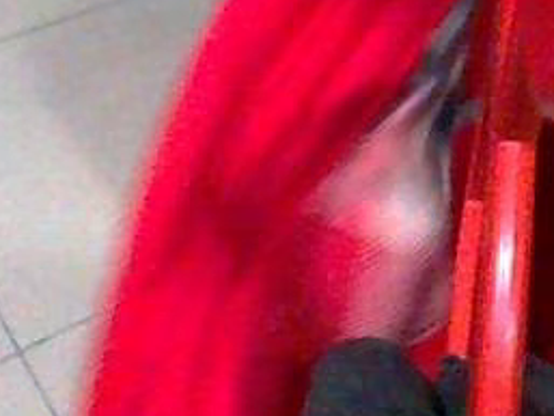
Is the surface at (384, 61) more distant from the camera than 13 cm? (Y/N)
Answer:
N
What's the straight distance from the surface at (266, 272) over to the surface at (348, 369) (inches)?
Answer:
0.8 in
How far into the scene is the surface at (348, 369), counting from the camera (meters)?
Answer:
0.084 m
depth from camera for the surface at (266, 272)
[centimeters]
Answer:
10.0 cm
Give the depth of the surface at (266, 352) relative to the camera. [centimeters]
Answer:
9.9 cm
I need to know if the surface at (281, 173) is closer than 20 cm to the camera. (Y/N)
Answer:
Y
